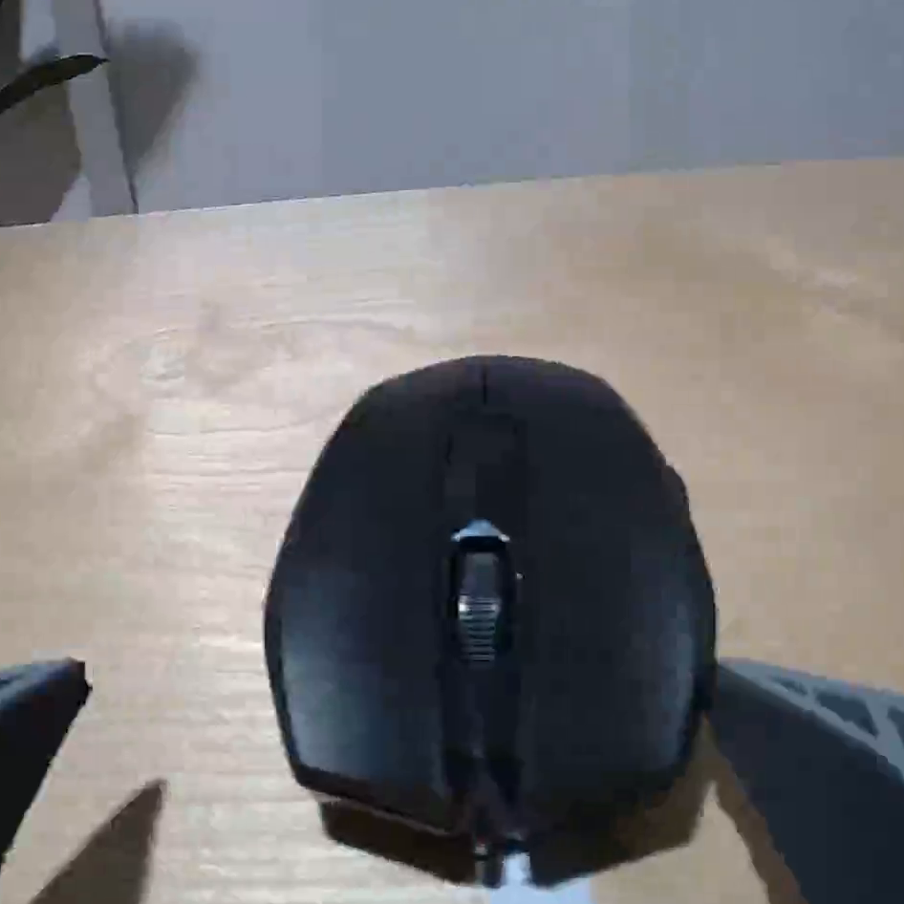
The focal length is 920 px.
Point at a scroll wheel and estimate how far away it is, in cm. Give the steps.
Position in the image: (484, 573)
Endpoints: (479, 550), (479, 666)
Apparent size = 666 - 550 = 116 px
Physical size ≈ 1.5 cm
Depth = focal length · physical size / apparent size = 920 · 1.5 / 116 = 11.9 cm
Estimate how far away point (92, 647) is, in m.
0.158
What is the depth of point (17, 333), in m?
0.305
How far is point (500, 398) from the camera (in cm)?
14.0
